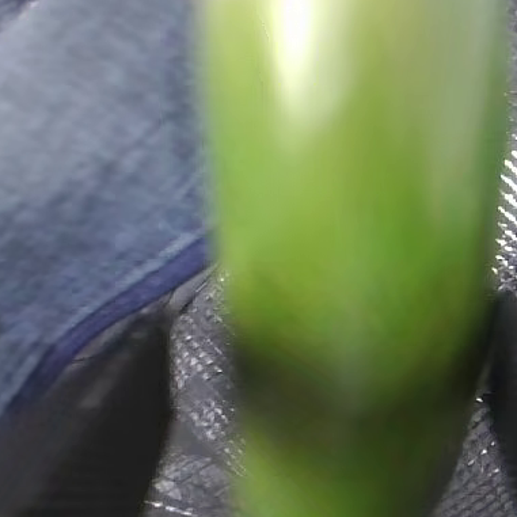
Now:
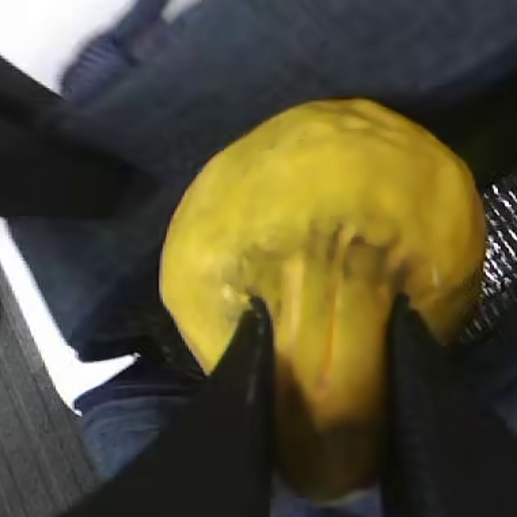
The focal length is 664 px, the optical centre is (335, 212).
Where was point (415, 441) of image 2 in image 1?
on the gripper
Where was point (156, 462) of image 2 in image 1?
on the gripper
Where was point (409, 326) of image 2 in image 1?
on the gripper
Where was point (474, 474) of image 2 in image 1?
on the gripper
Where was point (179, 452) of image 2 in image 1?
on the gripper
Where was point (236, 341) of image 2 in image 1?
on the gripper
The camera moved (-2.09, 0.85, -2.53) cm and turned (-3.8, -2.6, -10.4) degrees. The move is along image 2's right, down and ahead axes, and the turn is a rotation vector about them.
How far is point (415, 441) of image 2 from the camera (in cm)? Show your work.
Match in image 1: it moves with the camera, so can't triangulate
Depth ≈ 7.8 cm
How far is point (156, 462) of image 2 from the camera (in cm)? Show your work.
Match in image 1: it moves with the camera, so can't triangulate
Depth ≈ 7.4 cm
